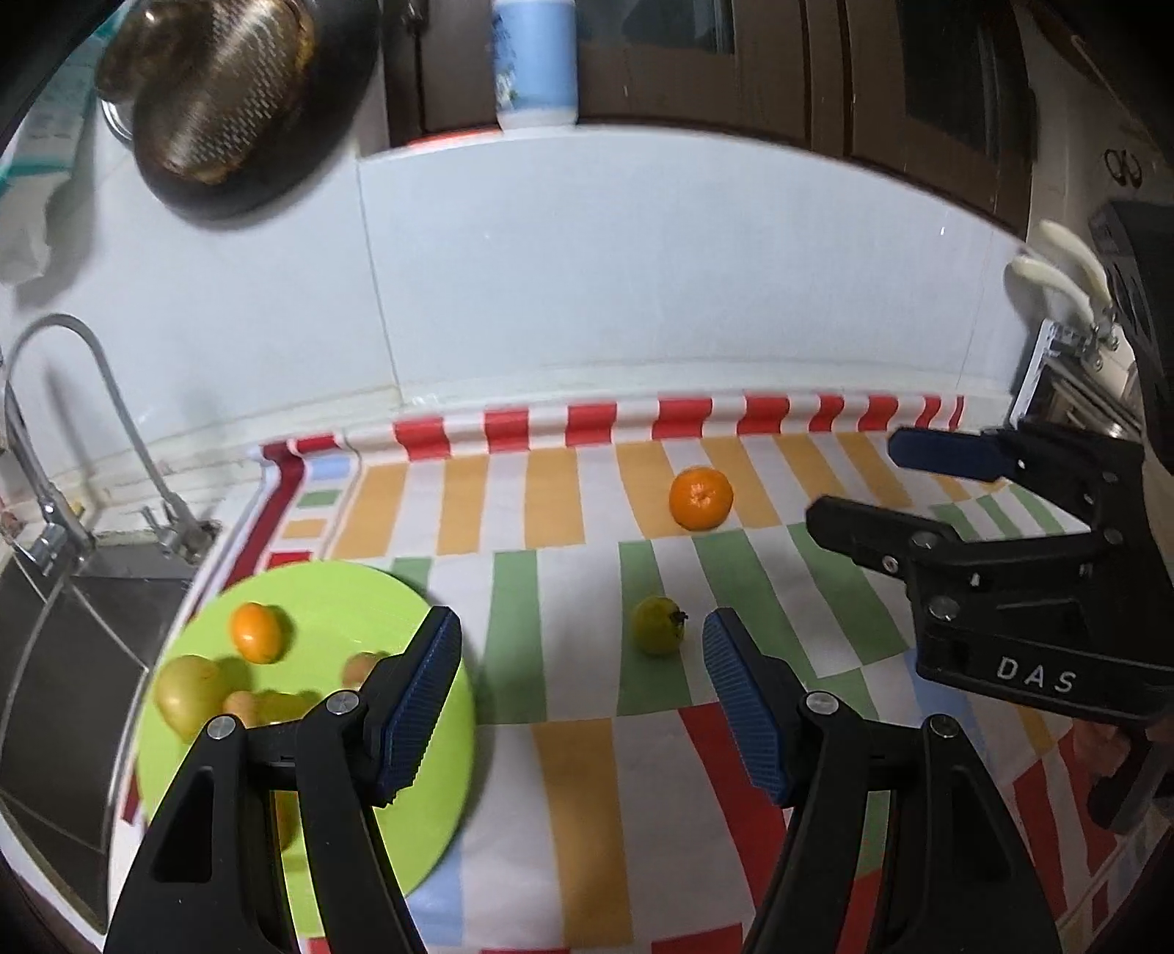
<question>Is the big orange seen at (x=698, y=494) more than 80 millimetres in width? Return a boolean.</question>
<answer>false</answer>
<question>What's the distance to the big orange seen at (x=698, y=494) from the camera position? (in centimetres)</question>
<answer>27.2</answer>
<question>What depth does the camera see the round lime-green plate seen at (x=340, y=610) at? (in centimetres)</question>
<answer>22.9</answer>
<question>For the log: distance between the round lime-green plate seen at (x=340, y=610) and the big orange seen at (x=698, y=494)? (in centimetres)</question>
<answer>22.7</answer>
